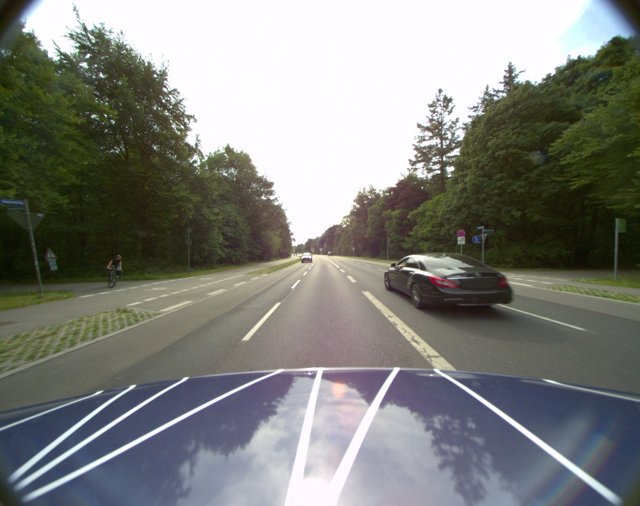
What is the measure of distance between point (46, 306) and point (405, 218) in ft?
121

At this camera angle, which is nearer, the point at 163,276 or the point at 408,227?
the point at 163,276

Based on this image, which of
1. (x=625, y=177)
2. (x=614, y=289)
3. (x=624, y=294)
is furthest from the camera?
(x=625, y=177)

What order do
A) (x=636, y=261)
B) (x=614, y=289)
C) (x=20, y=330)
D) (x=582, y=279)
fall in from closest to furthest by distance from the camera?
(x=20, y=330) → (x=614, y=289) → (x=582, y=279) → (x=636, y=261)

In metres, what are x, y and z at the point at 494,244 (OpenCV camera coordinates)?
(16.83, -1.08, 21.80)

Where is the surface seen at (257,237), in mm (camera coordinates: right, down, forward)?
(-12969, -3656, 45619)

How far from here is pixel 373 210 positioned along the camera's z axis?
1828 inches

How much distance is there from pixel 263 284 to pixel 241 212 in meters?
25.7

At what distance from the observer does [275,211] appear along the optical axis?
128 ft

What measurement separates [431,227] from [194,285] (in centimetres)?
2529

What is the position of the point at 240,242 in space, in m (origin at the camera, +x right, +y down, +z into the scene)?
(-10.59, -1.76, 29.60)

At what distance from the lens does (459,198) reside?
2058cm

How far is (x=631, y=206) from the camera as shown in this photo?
10.5 m

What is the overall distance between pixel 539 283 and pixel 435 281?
1.78 m

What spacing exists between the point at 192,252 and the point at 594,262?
41.9 m

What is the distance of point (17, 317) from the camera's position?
6456 mm

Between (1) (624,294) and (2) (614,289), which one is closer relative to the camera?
(1) (624,294)

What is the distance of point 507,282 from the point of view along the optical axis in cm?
387

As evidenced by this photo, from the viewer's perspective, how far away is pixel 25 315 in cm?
670

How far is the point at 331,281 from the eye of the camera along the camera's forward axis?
42.5 feet

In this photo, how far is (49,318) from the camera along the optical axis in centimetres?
634

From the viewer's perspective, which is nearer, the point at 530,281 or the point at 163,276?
the point at 530,281

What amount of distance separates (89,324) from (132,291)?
18.4ft
